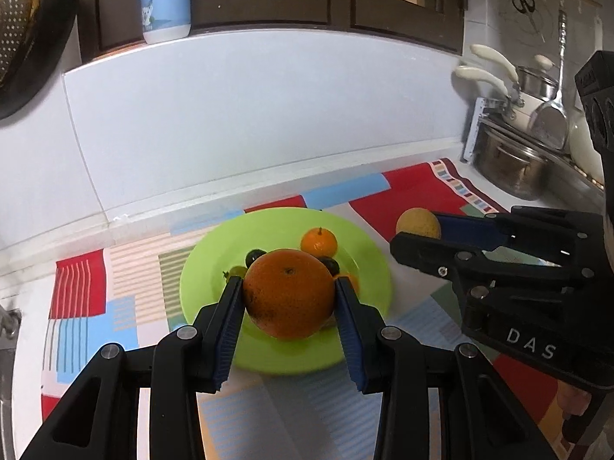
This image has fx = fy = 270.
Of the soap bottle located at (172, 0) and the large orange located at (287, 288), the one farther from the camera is the soap bottle.
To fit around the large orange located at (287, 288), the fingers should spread 38 mm.
